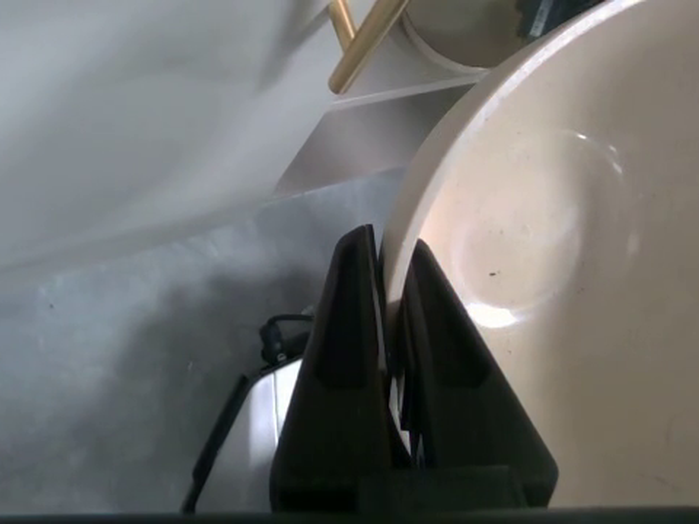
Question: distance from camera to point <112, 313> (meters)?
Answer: 0.672

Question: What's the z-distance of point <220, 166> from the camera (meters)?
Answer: 0.372

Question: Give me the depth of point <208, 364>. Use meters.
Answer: 0.712

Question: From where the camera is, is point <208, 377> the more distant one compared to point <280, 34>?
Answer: yes

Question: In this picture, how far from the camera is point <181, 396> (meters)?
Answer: 0.689

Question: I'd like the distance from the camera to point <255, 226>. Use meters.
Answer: 0.784

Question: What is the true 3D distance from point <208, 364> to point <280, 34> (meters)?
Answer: 0.590

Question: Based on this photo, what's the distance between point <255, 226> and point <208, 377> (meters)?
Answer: 0.252

